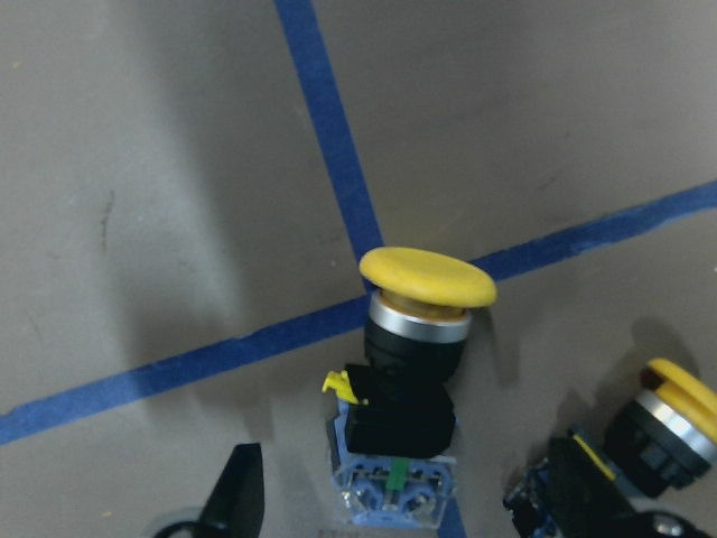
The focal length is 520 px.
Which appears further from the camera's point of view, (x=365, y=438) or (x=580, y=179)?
(x=580, y=179)

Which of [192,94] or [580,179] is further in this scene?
[580,179]

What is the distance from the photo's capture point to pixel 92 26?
0.451 feet

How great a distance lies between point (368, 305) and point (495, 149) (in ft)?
0.207

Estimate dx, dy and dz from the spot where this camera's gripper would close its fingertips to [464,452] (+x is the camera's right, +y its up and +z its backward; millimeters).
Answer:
(24, -7, -24)

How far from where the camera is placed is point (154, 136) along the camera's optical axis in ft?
0.477

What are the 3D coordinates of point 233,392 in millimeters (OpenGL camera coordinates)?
(-41, -39, -165)

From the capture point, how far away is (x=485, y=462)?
7.32 inches

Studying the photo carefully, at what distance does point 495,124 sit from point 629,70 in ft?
0.154

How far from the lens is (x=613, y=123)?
6.56 inches

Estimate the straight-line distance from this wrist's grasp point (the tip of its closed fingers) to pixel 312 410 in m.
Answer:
0.033

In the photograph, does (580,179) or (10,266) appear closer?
(10,266)

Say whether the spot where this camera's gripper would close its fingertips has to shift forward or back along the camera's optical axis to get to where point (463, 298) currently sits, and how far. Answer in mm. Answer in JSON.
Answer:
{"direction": "back", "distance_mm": 23}

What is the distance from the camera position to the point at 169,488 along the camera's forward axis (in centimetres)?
16.8

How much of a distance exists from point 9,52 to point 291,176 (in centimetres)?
8.0

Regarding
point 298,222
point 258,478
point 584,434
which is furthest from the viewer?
point 584,434

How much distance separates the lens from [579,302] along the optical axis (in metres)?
0.178

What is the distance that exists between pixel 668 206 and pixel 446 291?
0.312 ft

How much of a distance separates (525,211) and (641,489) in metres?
0.096

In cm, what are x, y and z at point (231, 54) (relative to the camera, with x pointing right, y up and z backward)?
(-3.6, 6.0, -14.4)

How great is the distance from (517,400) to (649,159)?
92 millimetres

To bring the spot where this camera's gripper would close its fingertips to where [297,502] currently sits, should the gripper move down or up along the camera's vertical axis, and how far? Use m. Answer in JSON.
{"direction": "down", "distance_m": 0.022}

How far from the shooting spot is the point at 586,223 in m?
0.172

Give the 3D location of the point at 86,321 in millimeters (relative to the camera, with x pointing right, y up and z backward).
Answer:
(-81, -15, -153)

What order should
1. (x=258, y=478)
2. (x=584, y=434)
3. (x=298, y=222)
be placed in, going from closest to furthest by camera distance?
1. (x=258, y=478)
2. (x=298, y=222)
3. (x=584, y=434)

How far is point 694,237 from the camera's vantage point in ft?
0.591

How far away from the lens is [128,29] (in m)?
0.139
